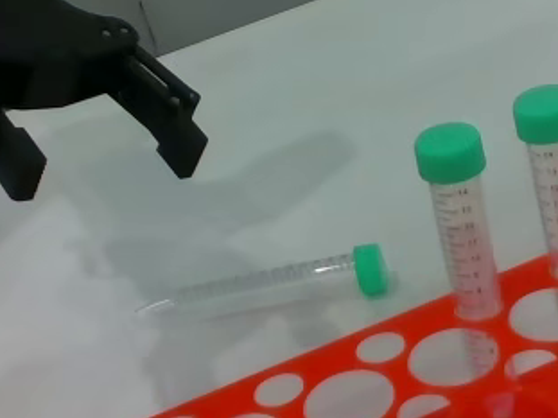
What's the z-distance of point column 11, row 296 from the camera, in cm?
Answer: Close to 55.4 centimetres.
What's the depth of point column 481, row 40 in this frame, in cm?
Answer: About 68.5 centimetres.
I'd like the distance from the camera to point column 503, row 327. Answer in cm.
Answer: Estimated at 35.2 centimetres.
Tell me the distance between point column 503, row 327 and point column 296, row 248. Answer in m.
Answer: That's roughly 0.189 metres.
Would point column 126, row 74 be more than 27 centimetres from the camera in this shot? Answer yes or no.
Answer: Yes.
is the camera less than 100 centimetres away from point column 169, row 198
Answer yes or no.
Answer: Yes.
